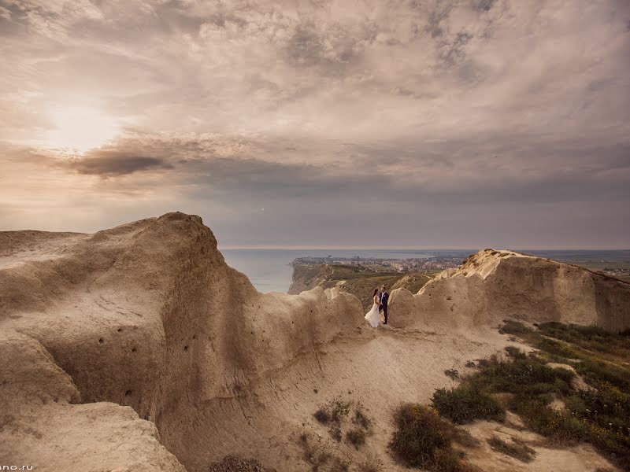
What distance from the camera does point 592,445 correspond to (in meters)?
8.63

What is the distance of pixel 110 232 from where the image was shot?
8084mm

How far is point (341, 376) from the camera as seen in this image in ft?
38.6

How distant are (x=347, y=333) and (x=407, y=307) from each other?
403 cm

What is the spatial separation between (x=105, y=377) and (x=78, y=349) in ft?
2.26

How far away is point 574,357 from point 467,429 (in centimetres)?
806

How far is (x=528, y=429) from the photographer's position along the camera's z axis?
386 inches

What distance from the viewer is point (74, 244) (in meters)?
7.31

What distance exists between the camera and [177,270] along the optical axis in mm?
7698

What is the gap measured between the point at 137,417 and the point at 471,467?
805 cm

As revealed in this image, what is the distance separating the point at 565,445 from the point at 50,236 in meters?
14.9

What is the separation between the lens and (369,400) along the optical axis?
1101 centimetres

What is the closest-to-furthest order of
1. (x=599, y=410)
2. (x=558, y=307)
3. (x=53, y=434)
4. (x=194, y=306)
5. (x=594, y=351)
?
1. (x=53, y=434)
2. (x=194, y=306)
3. (x=599, y=410)
4. (x=594, y=351)
5. (x=558, y=307)

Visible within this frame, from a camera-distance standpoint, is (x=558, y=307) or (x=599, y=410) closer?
(x=599, y=410)

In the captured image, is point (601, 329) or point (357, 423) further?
point (601, 329)

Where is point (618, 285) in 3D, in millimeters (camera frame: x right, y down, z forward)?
(18103, 2971, 18760)

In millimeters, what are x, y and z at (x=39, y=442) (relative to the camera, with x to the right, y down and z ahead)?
(-3094, 2331, 3550)

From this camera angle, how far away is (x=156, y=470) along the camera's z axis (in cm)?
337

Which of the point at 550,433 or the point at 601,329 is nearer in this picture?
the point at 550,433

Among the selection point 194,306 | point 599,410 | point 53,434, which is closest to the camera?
point 53,434

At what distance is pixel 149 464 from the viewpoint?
11.3ft

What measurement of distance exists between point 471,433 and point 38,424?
10.6 m

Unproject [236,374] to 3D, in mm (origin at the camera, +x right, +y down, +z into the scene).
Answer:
(-2228, 3972, 8975)
